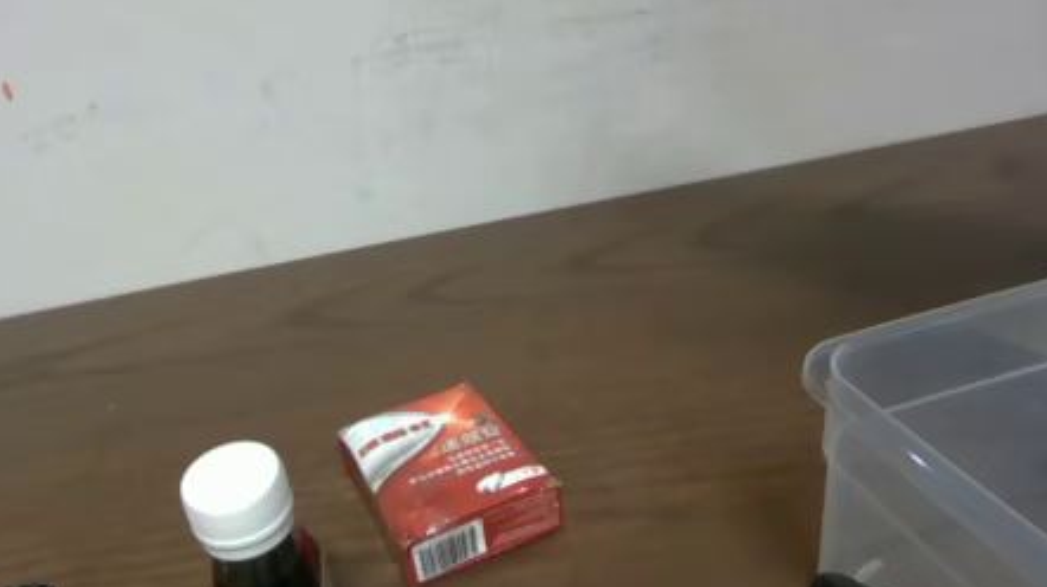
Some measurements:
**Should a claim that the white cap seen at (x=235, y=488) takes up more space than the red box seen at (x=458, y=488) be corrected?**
Yes.

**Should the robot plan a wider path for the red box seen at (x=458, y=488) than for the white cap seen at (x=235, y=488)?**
Yes.

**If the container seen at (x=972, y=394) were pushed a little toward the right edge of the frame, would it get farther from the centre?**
Yes.

